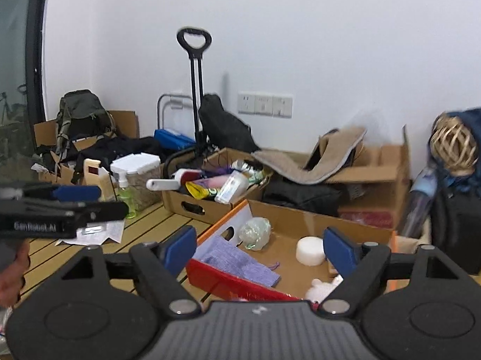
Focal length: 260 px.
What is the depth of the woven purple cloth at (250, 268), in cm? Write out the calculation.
True size ~ 13.0 cm
Edges: (209, 248), (277, 282)
Apparent size = sqrt((277 - 209)**2 + (282 - 248)**2) = 76 px
Distance = focal length * true size / apparent size = 260 * 13.0 / 76 = 44.5 cm
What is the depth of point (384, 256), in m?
0.083
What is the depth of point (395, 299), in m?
0.055
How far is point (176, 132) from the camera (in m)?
1.293
